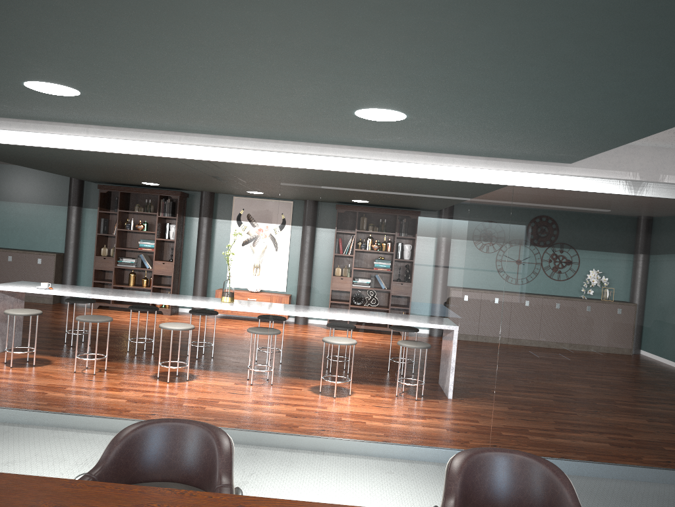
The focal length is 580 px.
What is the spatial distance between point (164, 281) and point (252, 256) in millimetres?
1535

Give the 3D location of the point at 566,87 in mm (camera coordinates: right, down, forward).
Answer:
(818, -592, 2088)

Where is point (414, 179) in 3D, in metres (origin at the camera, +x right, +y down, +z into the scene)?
(0.51, -0.49, 3.89)

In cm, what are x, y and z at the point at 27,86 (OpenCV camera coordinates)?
(-149, -80, 281)

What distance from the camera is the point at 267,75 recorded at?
89.2 inches

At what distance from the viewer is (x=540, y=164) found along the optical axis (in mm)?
3774

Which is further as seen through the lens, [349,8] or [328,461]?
[328,461]

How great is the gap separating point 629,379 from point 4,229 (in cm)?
974

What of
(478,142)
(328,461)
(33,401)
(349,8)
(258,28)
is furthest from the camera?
(33,401)

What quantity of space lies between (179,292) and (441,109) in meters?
7.91

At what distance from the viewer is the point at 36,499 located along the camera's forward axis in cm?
147

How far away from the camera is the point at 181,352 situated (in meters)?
6.64

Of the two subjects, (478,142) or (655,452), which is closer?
(478,142)

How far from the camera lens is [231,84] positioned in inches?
96.3

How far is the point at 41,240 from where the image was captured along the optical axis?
987 centimetres

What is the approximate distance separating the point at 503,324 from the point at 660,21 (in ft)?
8.74

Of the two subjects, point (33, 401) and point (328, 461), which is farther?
point (33, 401)

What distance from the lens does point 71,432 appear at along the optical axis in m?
3.89

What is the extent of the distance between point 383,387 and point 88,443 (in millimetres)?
1932

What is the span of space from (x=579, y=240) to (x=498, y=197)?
0.61 m

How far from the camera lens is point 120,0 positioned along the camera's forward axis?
1623mm

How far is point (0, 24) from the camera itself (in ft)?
6.29

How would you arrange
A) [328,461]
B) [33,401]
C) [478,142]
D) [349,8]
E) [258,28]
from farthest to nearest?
[33,401], [328,461], [478,142], [258,28], [349,8]
